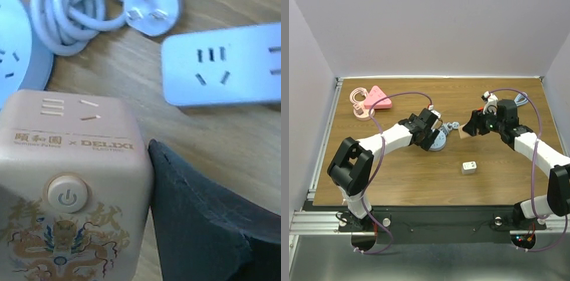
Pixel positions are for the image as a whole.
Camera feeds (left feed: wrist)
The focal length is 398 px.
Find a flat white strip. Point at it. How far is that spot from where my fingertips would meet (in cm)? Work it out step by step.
Where the fingertips would meet: at (68, 152), depth ≈ 14.9 cm
Flat white strip: at (227, 68), depth ≈ 22.9 cm
Ahead = object depth - fingertip depth = 22.9 - 14.9 = 8.0 cm
Right of the fingertips ≈ 8.9 cm
Down from the fingertips ≈ -3.8 cm
Straight-line distance = sqrt(ahead^2 + right^2 + down^2) = sqrt(8.0^2 + 8.9^2 + (-3.8)^2) = 12.6 cm
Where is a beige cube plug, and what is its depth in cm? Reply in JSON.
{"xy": [65, 200], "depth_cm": 12.4}
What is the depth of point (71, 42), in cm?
28.2
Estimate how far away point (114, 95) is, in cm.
28.2
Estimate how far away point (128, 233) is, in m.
0.132
